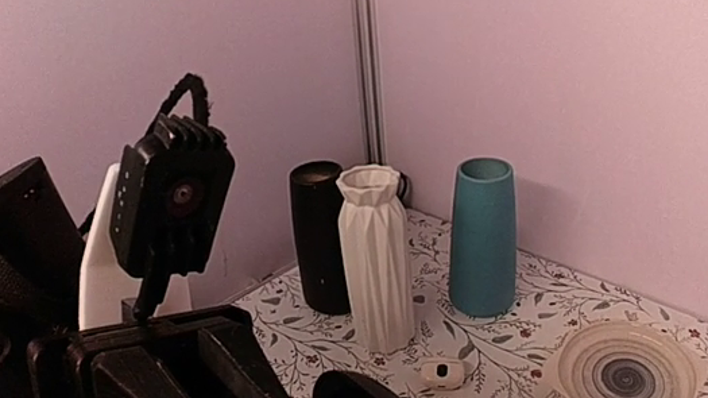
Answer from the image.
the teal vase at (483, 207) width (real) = 0.083 meters
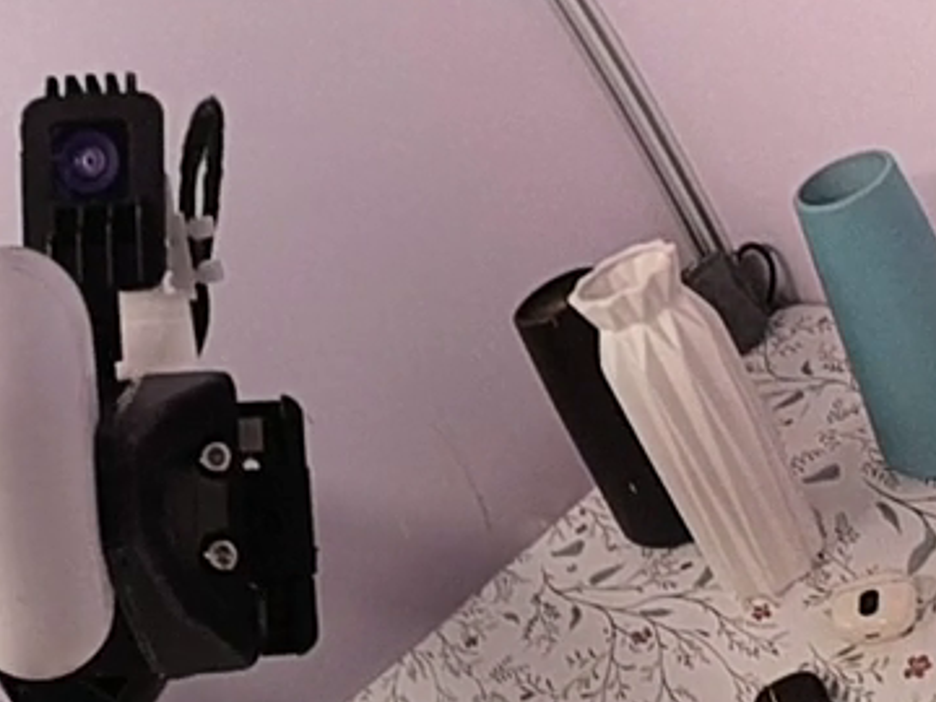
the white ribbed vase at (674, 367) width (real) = 0.075 meters
